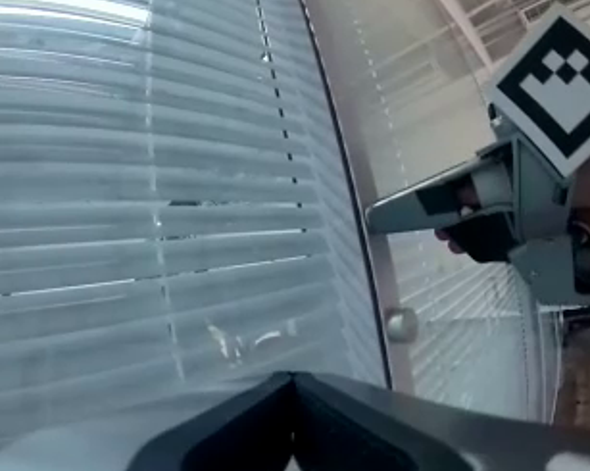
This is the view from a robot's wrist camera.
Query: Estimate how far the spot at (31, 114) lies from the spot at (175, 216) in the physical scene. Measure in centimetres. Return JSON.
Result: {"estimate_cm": 9.9}
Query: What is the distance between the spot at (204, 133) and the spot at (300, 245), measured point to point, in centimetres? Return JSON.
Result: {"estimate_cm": 10.4}
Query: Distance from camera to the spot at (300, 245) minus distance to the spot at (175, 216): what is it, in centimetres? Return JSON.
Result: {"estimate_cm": 5.5}
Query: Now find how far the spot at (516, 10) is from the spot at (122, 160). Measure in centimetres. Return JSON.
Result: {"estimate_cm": 343.1}
